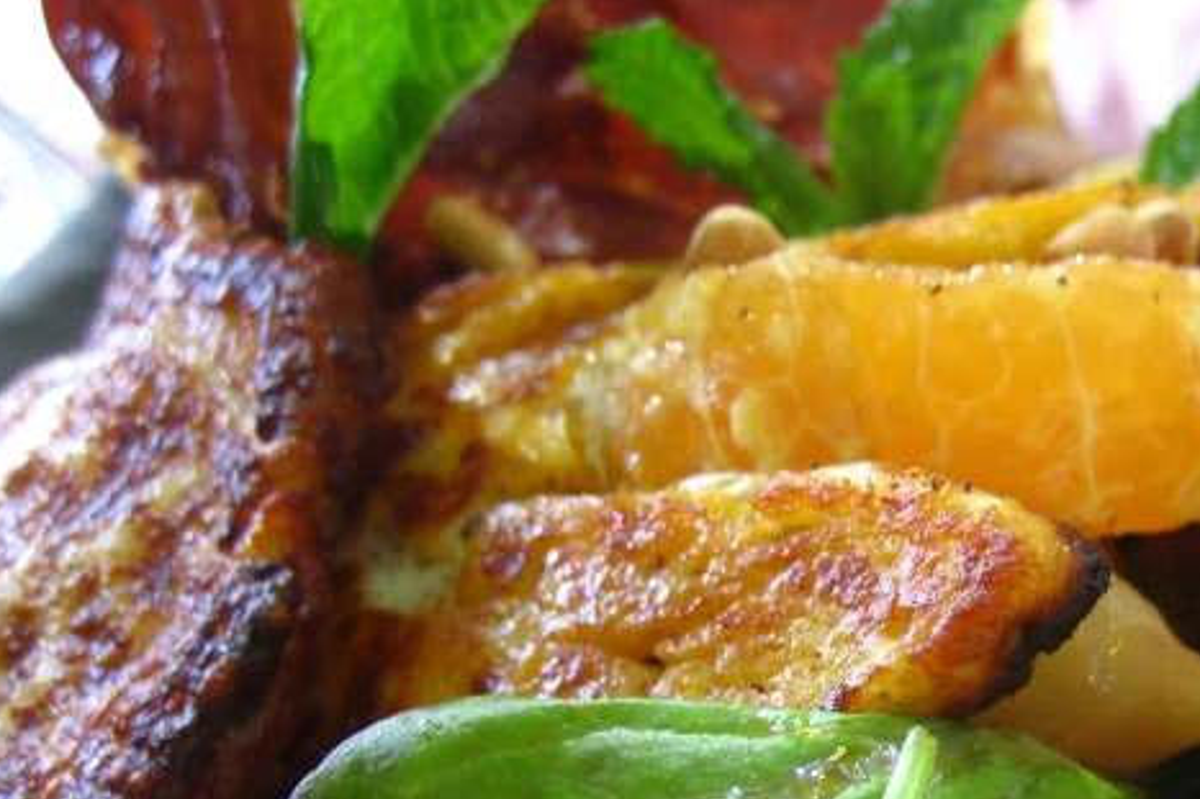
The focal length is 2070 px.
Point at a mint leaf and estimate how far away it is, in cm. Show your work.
Position in the image: (707, 122)
Edges: (600, 34), (833, 227)
Apparent size = sqrt((833 - 600)**2 + (227 - 34)**2) = 303 px
Actual size ~ 2.9 cm
Depth = focal length * actual size / apparent size = 2070 * 2.9 / 303 = 19.8 cm
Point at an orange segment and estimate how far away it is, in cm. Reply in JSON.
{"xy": [905, 384], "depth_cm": 15.1}
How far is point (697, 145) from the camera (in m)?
0.20
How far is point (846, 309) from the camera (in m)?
0.15
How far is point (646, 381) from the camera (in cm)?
15.8
